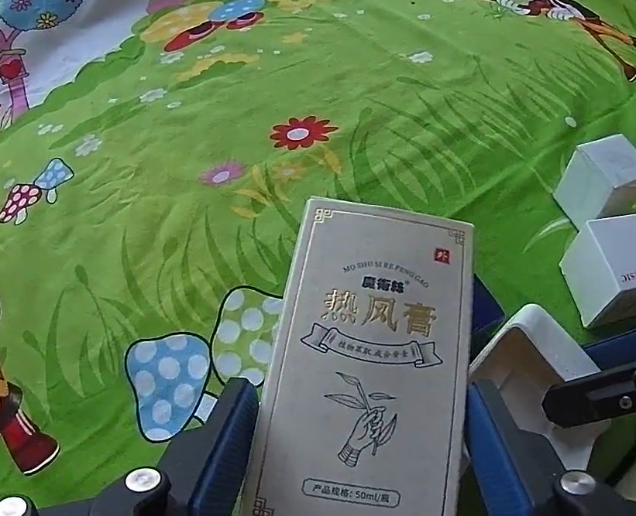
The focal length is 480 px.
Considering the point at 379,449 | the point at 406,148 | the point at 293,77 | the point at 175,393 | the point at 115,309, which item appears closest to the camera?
the point at 379,449

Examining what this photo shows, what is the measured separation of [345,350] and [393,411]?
0.064 feet

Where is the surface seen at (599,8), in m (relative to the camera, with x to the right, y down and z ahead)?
(0.313, -0.287, 0.418)

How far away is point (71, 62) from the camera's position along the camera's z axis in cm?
37.8

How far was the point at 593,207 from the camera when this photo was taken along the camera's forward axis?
0.229 meters

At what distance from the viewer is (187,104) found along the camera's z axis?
12.68 inches

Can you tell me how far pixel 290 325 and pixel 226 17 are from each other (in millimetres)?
373

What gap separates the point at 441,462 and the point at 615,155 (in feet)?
0.681

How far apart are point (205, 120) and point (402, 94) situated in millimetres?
137

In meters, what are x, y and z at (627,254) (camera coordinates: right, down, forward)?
(0.144, -0.002, 0.190)

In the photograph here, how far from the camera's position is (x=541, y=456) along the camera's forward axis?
82 mm

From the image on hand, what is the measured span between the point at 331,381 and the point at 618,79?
15.19 inches

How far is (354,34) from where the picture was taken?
14.44 inches

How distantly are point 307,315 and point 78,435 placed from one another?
5.82 inches

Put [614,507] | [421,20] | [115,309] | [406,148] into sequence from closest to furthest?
[614,507] → [115,309] → [406,148] → [421,20]

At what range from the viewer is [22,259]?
253 millimetres

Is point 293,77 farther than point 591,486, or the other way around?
point 293,77

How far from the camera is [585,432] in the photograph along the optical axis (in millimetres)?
161

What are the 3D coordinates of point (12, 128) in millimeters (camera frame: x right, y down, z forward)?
(-258, -107, 330)

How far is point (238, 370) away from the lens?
210mm

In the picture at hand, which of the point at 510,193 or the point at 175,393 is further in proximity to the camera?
the point at 510,193

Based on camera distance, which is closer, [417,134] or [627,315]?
[627,315]

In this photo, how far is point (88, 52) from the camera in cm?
38.4
